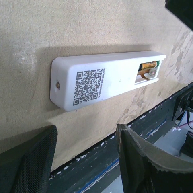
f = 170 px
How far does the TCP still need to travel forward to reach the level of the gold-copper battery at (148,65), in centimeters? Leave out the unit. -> 7
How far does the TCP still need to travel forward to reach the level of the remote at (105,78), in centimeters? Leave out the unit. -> 2
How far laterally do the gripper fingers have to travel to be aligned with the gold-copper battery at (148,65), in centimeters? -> 6 right
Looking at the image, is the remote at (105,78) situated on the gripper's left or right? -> right
